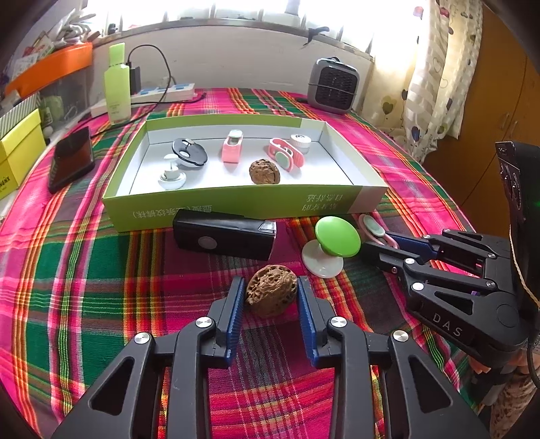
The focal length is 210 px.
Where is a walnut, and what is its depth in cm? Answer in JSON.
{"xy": [272, 290], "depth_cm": 11.5}
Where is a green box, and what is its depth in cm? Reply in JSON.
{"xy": [236, 203], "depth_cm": 14.3}
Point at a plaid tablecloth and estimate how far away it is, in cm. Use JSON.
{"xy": [101, 287], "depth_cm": 10.6}
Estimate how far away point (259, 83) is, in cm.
53.5
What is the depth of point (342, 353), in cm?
6.1
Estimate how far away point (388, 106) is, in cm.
57.2
